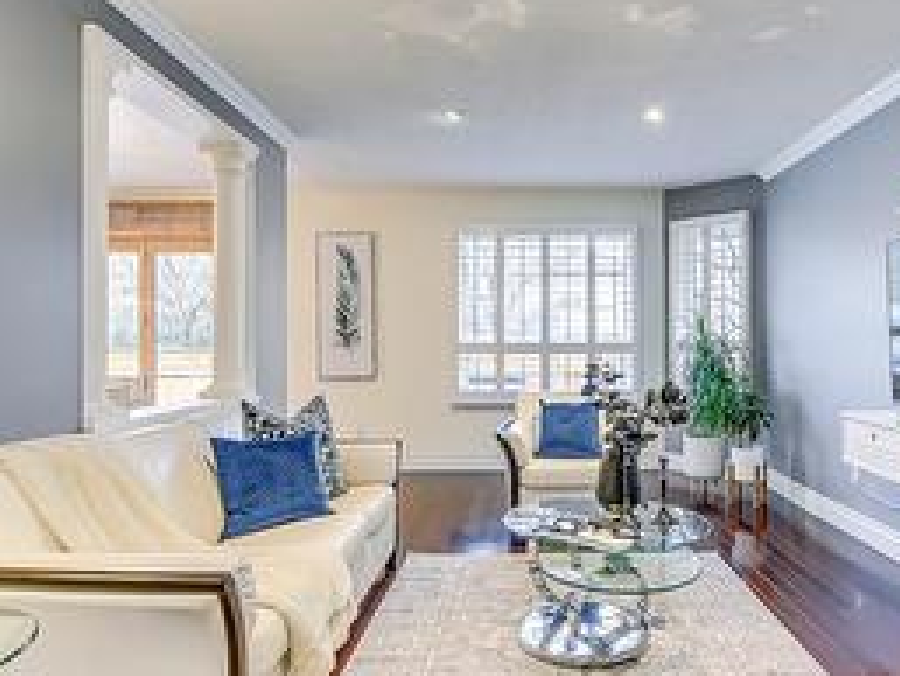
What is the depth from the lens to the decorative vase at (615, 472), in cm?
350.6
